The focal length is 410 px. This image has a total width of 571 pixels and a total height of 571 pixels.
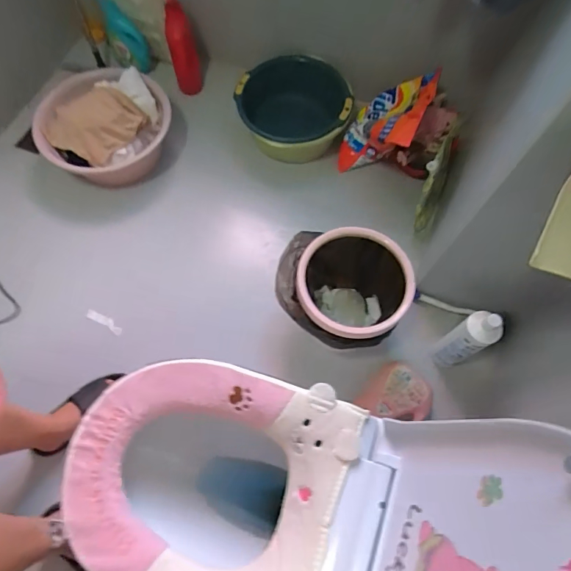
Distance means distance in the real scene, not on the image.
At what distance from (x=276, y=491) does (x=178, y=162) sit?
44.85 inches

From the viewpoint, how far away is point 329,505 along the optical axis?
0.599m

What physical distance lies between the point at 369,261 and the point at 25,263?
3.756ft

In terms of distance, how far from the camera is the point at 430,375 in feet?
4.025

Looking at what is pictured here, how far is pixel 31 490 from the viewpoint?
96.3 centimetres

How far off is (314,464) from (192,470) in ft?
0.836

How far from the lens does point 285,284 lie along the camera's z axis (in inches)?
40.92

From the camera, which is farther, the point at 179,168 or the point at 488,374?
the point at 179,168

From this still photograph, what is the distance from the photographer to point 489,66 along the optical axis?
4.519 feet

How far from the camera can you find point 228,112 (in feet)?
4.620

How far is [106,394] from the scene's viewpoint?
0.660 metres

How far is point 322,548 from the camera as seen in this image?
0.576 m

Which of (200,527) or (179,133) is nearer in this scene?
(200,527)

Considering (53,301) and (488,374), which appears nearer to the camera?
(488,374)

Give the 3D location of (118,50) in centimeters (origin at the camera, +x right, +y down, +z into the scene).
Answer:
(-64.4, -90.7, 160.5)

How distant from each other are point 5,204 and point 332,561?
4.917 ft

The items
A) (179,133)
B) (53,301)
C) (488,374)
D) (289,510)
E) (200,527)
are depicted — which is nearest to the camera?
(289,510)

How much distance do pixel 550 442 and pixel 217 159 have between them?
132.9 centimetres

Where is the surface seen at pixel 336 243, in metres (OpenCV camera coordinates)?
(0.120, -0.098, 0.976)

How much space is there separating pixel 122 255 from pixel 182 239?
215 mm

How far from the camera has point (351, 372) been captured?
3.630ft

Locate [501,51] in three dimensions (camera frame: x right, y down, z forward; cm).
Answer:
(64.8, -70.1, 128.1)

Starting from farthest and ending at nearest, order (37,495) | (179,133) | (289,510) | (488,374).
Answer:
(179,133), (488,374), (37,495), (289,510)
